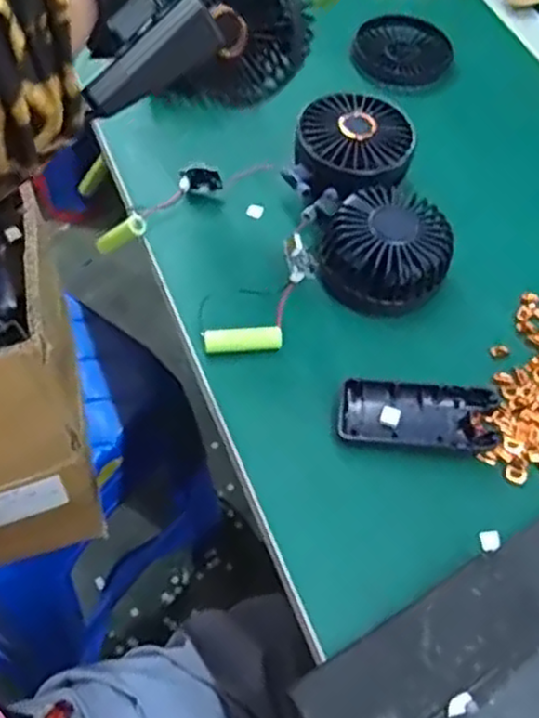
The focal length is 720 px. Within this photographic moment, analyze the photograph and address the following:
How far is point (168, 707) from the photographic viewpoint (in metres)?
0.536

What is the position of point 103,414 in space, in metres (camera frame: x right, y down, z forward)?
(-0.159, 0.053, 0.683)

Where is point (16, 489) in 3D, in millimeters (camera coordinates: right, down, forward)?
(-172, 88, 481)

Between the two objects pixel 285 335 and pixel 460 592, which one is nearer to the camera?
pixel 460 592

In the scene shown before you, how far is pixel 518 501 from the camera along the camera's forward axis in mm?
434

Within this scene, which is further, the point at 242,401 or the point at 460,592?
the point at 242,401

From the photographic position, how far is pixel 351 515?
466mm

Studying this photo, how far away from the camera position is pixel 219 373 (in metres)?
0.474

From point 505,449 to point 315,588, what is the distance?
14.7 cm

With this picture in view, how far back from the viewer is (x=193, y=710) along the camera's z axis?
21.26 inches

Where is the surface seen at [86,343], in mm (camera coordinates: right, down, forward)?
(-187, -16, 732)

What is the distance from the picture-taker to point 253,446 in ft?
1.576

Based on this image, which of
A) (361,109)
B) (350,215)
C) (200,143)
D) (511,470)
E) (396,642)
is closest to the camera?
(396,642)

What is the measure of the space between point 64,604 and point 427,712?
60.3 cm

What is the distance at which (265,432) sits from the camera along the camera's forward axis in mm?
479

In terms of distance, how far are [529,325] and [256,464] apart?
0.208 m

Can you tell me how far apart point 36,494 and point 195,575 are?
2.177ft

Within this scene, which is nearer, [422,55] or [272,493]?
[272,493]

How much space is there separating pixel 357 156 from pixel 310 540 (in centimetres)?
27.0

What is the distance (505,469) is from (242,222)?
0.255 meters

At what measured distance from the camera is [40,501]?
19.87 inches

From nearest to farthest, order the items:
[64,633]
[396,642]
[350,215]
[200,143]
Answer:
[396,642] → [350,215] → [200,143] → [64,633]

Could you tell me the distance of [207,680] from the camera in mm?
565
